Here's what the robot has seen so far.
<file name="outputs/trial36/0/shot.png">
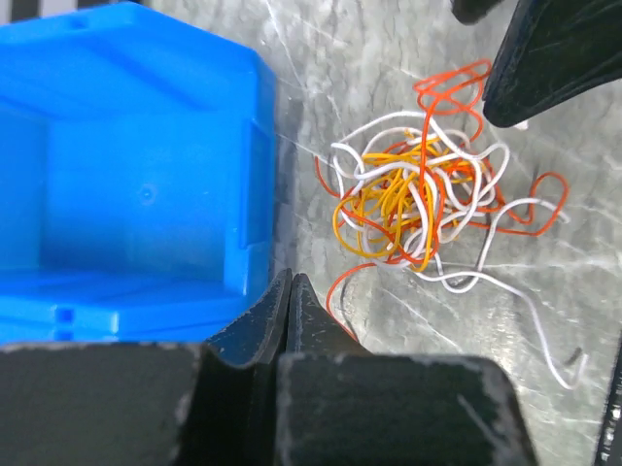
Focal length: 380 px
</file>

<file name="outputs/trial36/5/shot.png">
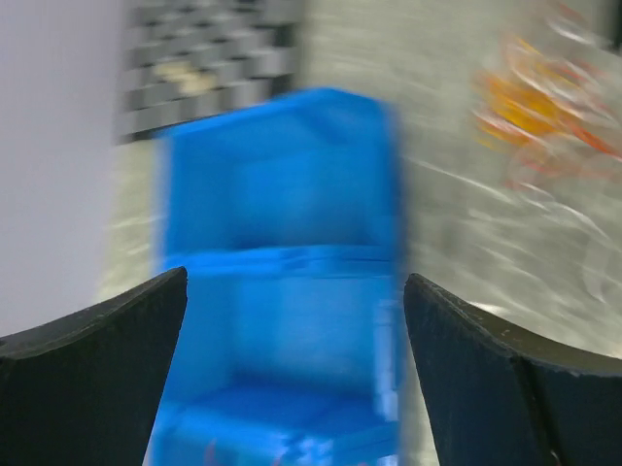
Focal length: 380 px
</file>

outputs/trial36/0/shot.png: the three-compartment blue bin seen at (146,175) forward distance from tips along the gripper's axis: 5.6 inches
